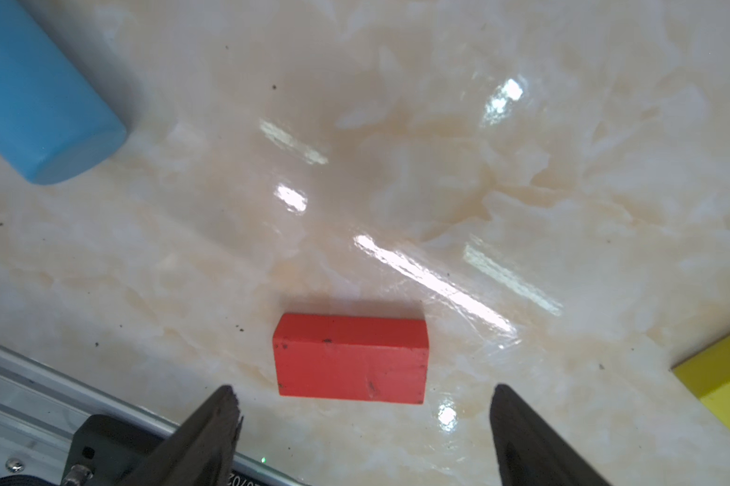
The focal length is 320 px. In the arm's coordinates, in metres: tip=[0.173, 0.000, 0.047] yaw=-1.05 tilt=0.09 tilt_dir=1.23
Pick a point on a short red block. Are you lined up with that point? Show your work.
Short red block: at (343, 357)
Where the gripper would land: (370, 336)
Error right in the image ≈ -0.011 m
Error up in the image ≈ -0.009 m
Image right, in the arm's axes = (cos(yaw), sin(yaw)) = (cos(-1.05), sin(-1.05)) = (0.498, -0.867)
Image up, in the arm's axes = (-sin(yaw), cos(yaw)) = (0.867, 0.498)
Move = error right * image right + error up * image up = -0.011 * (0.498, -0.867) + (-0.009) * (0.867, 0.498) = (-0.013, 0.005) m
New position = tip + move = (0.173, 0.000) + (-0.013, 0.005) = (0.160, 0.005) m
Length of the move = sqrt((-0.013)^2 + 0.005^2) = 0.014 m
Lined up (within 0.02 m)? 0.014 < 0.02, so yes
